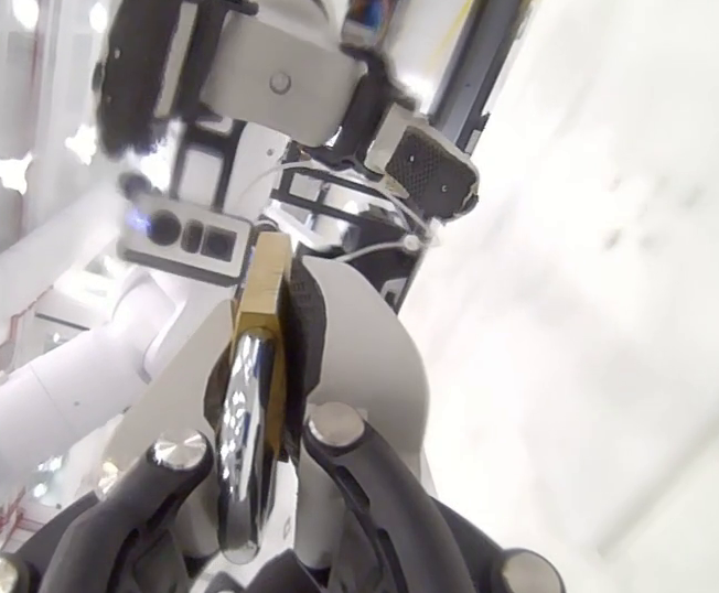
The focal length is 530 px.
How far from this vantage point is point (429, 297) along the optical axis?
0.556 metres

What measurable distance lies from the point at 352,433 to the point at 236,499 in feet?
0.078

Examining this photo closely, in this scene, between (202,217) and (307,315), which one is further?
(202,217)

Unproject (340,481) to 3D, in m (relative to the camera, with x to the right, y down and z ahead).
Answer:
(-0.003, 0.029, 0.083)

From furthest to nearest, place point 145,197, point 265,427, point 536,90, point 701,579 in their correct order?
point 536,90
point 145,197
point 701,579
point 265,427

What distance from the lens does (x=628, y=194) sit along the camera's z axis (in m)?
0.298

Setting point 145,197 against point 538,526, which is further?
point 538,526

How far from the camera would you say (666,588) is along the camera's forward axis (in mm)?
202

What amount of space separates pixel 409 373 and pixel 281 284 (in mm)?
35

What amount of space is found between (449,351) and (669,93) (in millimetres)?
240

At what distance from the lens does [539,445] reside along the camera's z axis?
0.300 meters

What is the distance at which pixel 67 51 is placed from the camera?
4.809 m

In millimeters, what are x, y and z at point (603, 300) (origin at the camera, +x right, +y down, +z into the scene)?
(124, 3, 290)

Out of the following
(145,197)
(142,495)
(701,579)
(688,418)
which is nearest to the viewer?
(142,495)

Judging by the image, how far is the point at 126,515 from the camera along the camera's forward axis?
0.235 feet

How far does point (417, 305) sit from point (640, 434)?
0.350 meters

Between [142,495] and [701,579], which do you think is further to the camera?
[701,579]

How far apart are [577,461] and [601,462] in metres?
0.016

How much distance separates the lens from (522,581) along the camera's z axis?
7.3 cm

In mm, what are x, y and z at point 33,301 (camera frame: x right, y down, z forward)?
(-3379, 57, 5099)

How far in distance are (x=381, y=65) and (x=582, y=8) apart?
0.925 feet

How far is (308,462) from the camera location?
0.089 metres

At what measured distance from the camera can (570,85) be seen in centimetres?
39.7
